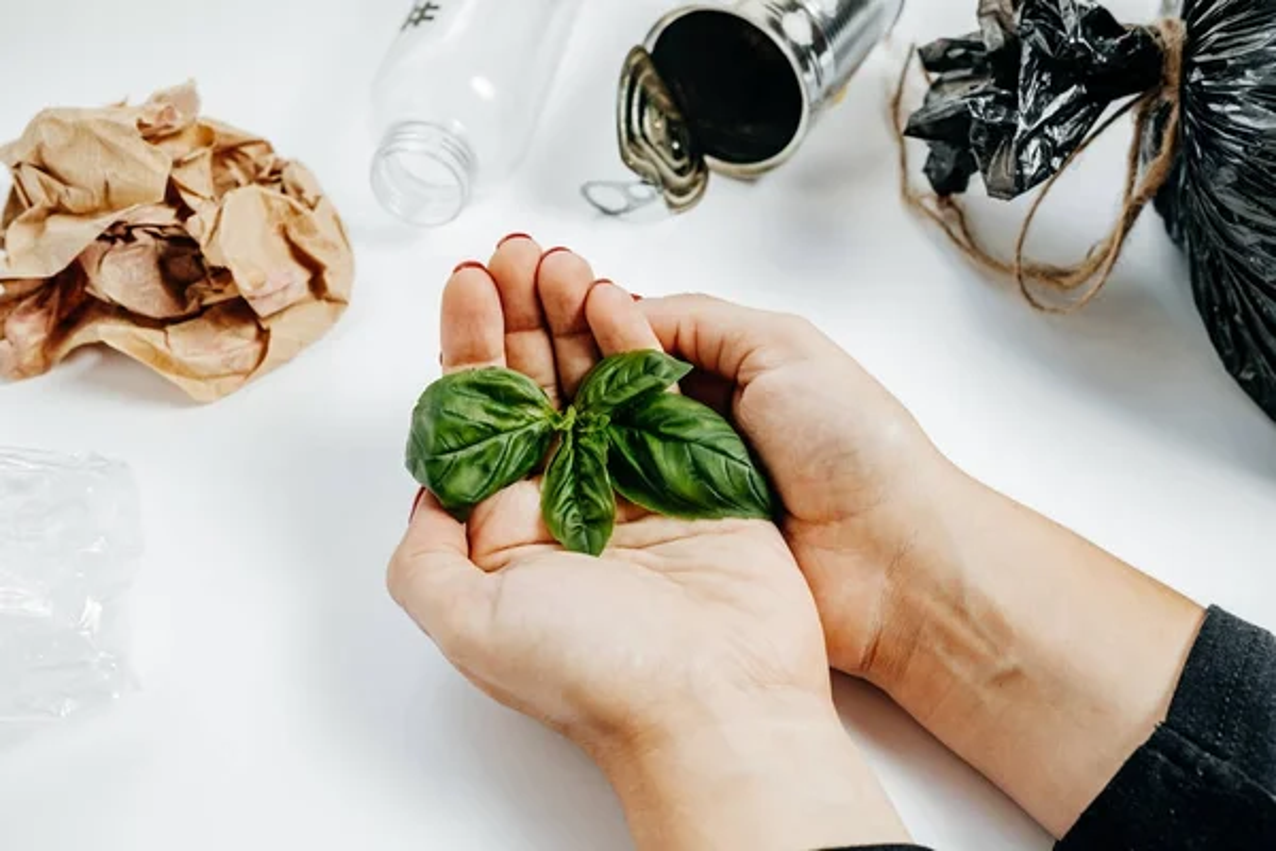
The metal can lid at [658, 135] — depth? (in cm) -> 72.5
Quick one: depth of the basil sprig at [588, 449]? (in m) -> 0.588
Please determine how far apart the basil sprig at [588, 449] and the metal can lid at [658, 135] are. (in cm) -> 18.6
